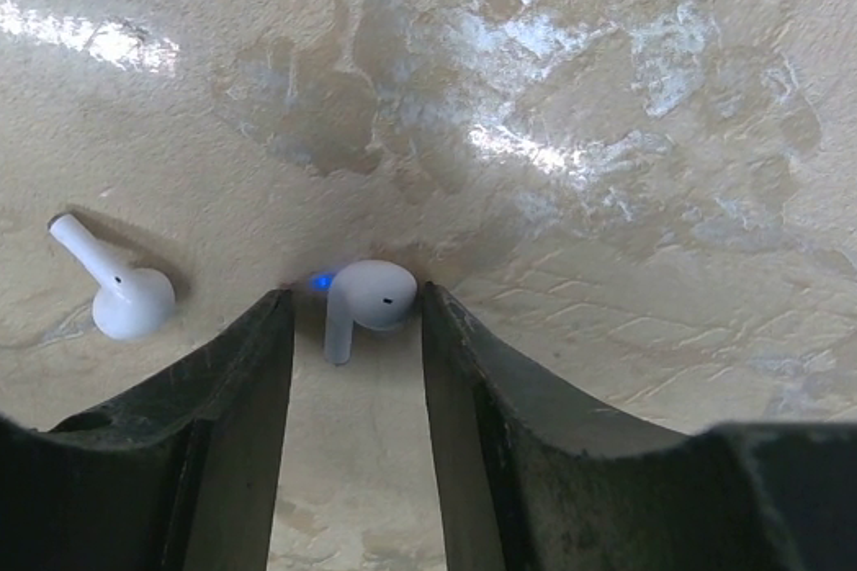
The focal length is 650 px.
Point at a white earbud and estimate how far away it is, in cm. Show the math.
Position in the image: (372, 293)
Edges: (327, 309), (404, 316)
Size in the image = √((404 - 327)² + (316 - 309)²) = 77 px
Physical size ≈ 1.8 cm
Depth = focal length · physical size / size in the image = 650 · 1.8 / 77 = 15.2 cm
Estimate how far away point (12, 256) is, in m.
0.14
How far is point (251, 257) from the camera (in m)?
0.14
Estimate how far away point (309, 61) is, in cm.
12.5
